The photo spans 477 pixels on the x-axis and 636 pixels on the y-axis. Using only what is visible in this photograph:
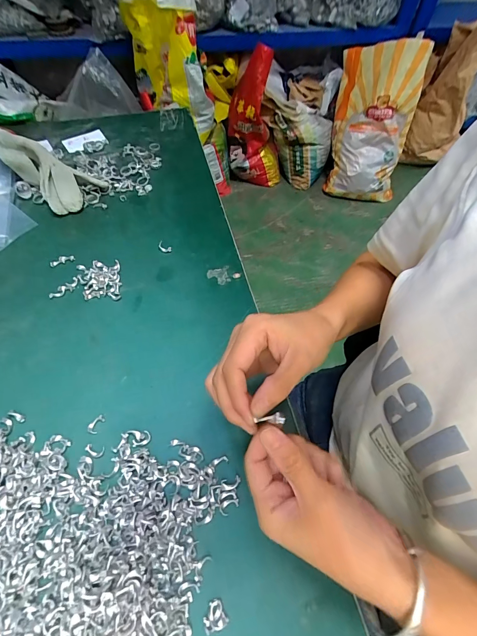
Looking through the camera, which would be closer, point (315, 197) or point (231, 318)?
point (231, 318)

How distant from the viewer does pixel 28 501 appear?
304 mm

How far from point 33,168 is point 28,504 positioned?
0.488m

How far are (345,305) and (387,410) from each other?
0.099 meters

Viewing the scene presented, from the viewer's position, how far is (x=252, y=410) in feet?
0.730

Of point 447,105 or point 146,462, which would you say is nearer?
point 146,462

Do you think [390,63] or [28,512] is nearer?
[28,512]

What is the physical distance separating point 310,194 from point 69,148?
4.557ft

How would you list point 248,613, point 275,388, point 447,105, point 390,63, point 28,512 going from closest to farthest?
point 275,388 → point 248,613 → point 28,512 → point 390,63 → point 447,105

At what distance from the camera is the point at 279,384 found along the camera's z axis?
23.0cm

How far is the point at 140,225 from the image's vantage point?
51.6cm

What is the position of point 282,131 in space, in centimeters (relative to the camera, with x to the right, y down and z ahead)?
(21.3, -90.6, 159.6)

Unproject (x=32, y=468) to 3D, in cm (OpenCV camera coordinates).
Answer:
(-19.9, 14.6, 31.8)

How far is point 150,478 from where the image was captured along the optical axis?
1.041 ft

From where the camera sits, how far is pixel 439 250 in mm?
243

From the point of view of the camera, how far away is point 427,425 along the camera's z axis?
21.9 centimetres

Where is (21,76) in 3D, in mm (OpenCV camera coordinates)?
(-936, -1041, 1418)

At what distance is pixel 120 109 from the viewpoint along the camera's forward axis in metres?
1.435

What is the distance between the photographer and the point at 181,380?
0.380m

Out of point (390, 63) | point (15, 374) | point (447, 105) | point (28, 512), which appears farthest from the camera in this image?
point (447, 105)

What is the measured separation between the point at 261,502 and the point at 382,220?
66.76 inches

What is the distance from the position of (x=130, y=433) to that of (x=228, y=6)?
179.1 centimetres

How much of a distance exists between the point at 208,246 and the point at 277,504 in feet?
1.203
